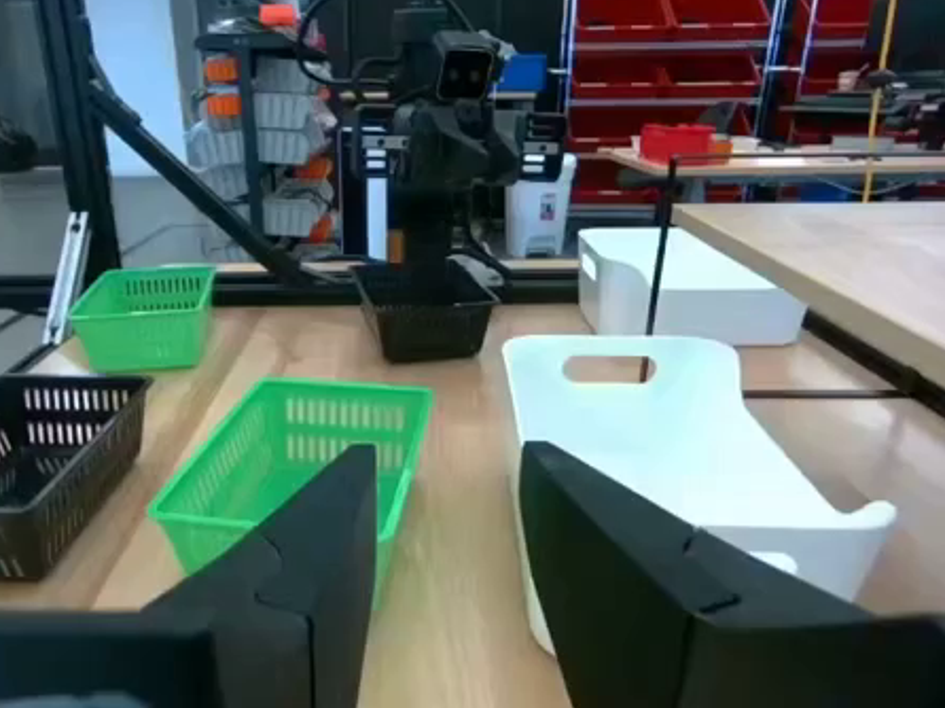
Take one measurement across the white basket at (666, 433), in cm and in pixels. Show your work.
Real span: about 21.2 cm
Edges: (504, 355), (896, 518)
Span in pixels = sqrt((896 - 504)^2 + (518 - 355)^2) = 425 px
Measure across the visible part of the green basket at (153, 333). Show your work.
Real span: about 11.2 cm
Edges: (70, 320), (210, 320)
Span in pixels = 210 - 70 = 140 px
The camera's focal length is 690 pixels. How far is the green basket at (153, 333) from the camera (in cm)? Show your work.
Depth = focal length * real span / span in pixels = 690 * 11.2 / 140 = 55.2 cm
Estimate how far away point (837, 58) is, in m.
3.399
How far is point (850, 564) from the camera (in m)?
0.253
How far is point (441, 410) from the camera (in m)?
0.515
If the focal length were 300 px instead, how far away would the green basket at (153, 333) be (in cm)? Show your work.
Depth = focal length * real span / span in pixels = 300 * 11.2 / 140 = 24.0 cm
